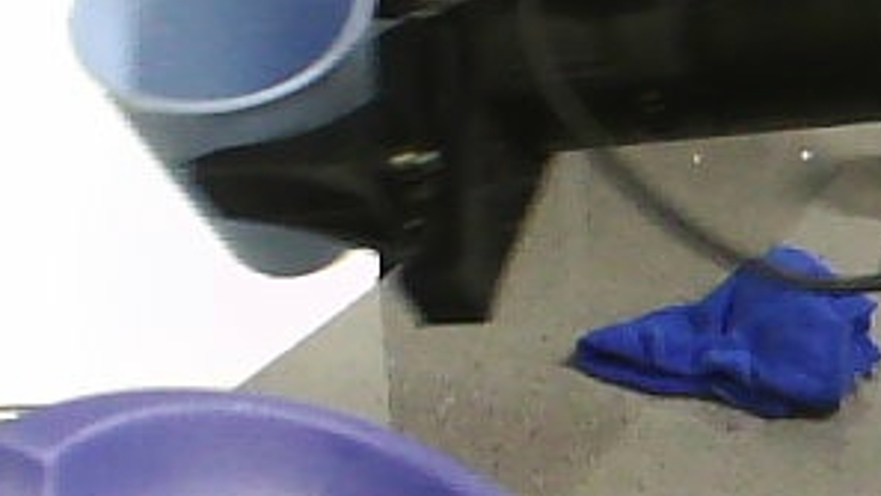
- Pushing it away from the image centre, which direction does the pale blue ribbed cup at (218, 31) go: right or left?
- Left
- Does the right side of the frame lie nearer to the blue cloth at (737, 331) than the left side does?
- Yes
